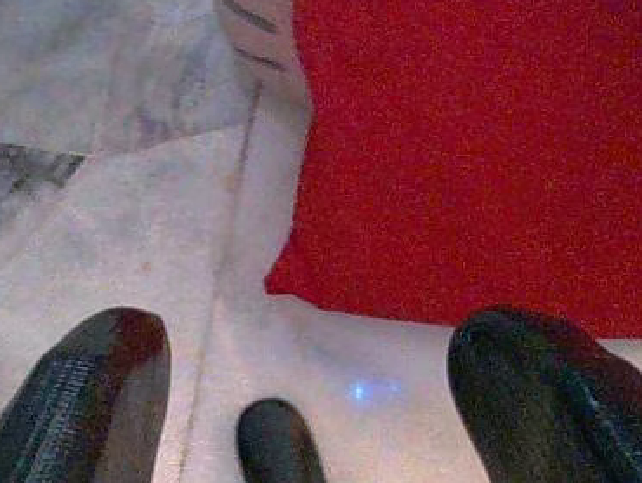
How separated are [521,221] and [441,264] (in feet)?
0.25

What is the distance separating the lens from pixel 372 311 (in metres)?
0.62

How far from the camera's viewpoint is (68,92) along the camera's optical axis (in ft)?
2.22

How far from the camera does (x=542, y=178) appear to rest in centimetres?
45.6

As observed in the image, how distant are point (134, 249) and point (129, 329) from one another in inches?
23.20

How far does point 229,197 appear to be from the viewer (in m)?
0.66

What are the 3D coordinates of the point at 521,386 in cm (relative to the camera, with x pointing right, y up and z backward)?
(2.4, -1.8, -8.5)

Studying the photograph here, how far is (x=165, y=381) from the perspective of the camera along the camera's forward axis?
0.336 ft

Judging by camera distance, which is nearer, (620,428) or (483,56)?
(620,428)

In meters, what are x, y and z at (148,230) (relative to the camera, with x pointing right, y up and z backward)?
(-0.165, 0.011, -0.658)

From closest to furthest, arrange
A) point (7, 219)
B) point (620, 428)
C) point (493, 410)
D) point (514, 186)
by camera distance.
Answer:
point (620, 428)
point (493, 410)
point (514, 186)
point (7, 219)

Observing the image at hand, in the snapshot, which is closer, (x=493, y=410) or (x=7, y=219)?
(x=493, y=410)

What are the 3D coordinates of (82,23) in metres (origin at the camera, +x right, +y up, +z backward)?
(-0.237, 0.216, -0.687)

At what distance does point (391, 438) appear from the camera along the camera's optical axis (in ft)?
2.08

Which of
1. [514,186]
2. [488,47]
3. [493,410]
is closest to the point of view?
[493,410]

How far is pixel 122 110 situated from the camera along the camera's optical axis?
26.57 inches

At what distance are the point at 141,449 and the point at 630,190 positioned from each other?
1.407ft

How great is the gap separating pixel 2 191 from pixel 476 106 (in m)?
0.47

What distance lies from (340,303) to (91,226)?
251 millimetres

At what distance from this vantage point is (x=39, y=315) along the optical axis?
643 millimetres

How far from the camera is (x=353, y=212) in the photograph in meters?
0.52

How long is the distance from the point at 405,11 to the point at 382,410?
0.37 metres
